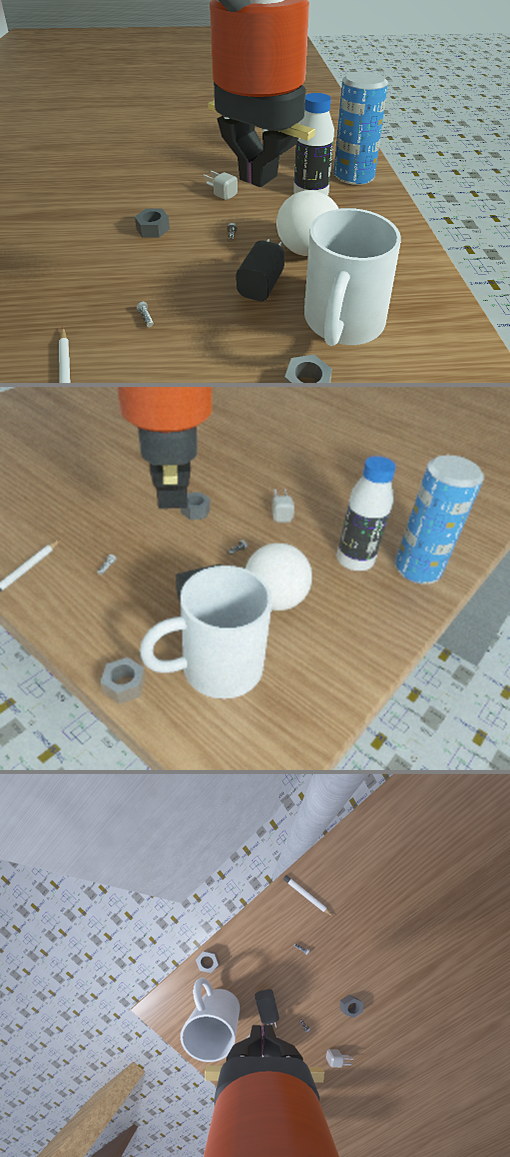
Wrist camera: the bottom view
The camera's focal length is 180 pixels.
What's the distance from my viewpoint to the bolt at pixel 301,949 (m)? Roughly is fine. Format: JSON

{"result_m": 0.29}

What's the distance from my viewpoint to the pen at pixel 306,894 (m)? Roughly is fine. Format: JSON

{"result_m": 0.27}

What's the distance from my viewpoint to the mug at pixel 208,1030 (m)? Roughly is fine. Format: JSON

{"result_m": 0.31}

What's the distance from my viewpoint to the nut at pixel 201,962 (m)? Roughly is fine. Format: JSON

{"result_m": 0.29}

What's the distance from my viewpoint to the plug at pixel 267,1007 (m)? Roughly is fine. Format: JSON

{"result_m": 0.29}

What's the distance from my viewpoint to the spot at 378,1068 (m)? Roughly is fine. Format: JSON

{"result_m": 0.36}

